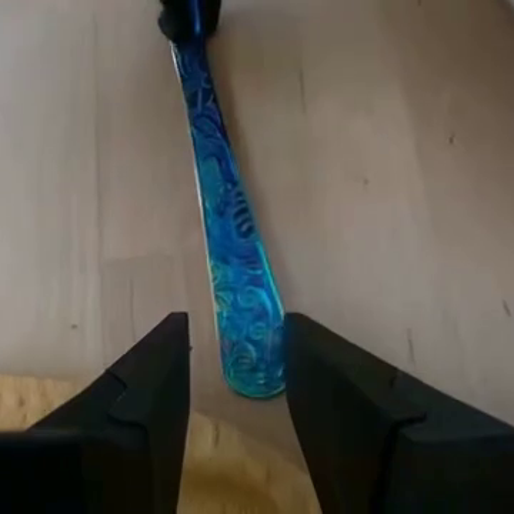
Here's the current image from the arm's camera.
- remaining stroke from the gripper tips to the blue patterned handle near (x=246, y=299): 1.5 cm
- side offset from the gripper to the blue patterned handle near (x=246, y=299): 0.3 cm right
